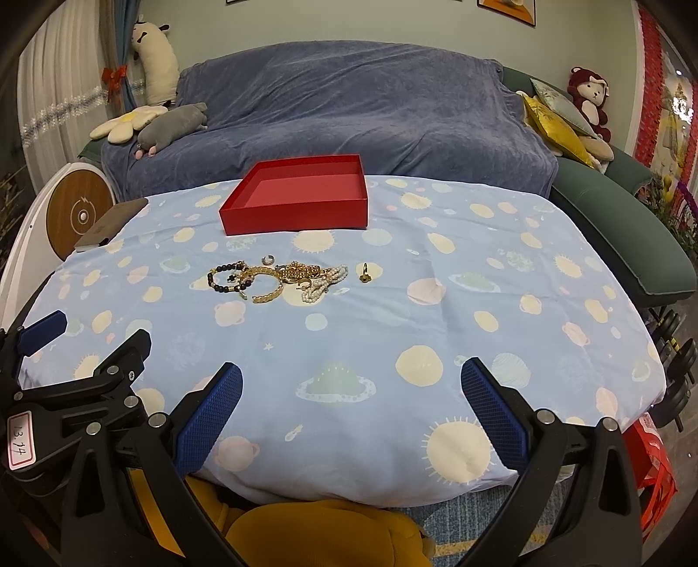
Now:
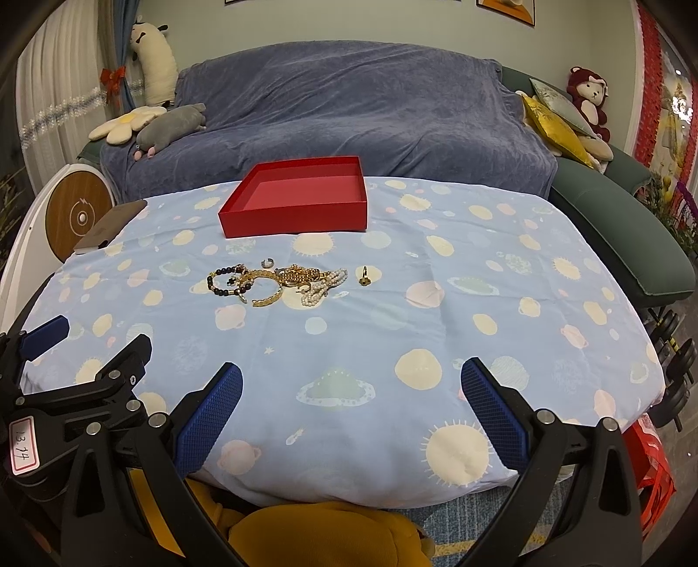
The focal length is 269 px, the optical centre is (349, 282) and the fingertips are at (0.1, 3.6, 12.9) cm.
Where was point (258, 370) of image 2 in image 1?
[257, 366]
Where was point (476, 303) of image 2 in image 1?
[477, 300]
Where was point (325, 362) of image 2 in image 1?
[325, 358]
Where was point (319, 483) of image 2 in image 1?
[319, 480]
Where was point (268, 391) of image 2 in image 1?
[267, 387]
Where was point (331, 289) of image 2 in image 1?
[332, 286]
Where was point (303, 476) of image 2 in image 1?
[303, 473]
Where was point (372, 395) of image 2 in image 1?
[373, 391]
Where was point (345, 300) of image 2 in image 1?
[345, 297]
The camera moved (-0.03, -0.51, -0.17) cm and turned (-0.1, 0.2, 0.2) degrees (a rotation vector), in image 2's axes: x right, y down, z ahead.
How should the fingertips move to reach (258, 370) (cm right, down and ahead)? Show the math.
Same point in image 1: (257, 366)
Lens distortion: small
Corrected for the turn = (257, 366) rotated by (0.1, -0.2, -0.2) degrees = (256, 366)
Shift in y = 366 - 370 = -4 px, too small to triangulate
Depth ≈ 25.1 cm
Right of the camera ≈ -9.1 cm
Down from the camera ≈ 8.9 cm
Offset = (right, down, depth) - fingertips = (-9.1, 8.9, 25.1) - (0.1, 3.6, 12.9) = (-9.2, 5.3, 12.2) cm
Between the fingers? no
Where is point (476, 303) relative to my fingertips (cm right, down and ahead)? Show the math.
Same point in image 1: (477, 300)
Lens distortion: small
Corrected for the turn = (477, 300) rotated by (0.1, -0.2, -0.2) degrees = (476, 299)
Shift in y = 299 - 303 = -4 px, too small to triangulate
Depth ≈ 31.4 cm
Right of the camera ≈ 16.2 cm
Down from the camera ≈ 2.6 cm
Offset = (right, down, depth) - fingertips = (16.2, 2.6, 31.4) - (0.1, 3.6, 12.9) = (16.1, -1.0, 18.5) cm
Between the fingers? no
